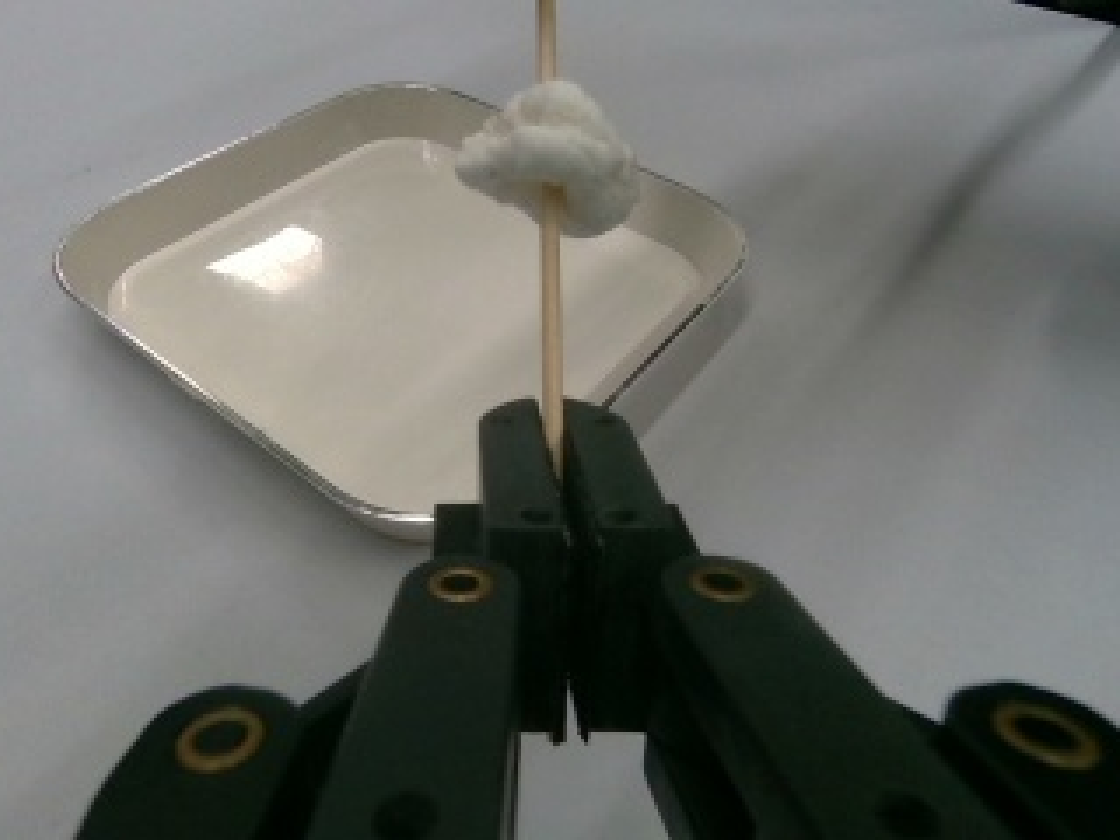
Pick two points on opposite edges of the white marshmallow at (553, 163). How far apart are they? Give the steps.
Actual size ≈ 2.1 cm
Opposite edges: (530, 211), (586, 98)
Size in pixels = √((586 − 530)² + (211 − 98)²) = 126 px
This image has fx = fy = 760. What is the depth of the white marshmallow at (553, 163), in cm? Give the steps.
Depth = focal length × actual size ÷ size in pixels = 760 × 2.1 ÷ 126 = 12.7 cm
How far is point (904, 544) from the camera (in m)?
0.170
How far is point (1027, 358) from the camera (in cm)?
21.4
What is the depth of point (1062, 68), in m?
0.348
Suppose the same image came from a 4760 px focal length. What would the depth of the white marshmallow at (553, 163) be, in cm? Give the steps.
Depth = focal length × actual size ÷ size in pixels = 4760 × 2.1 ÷ 126 = 79.3 cm
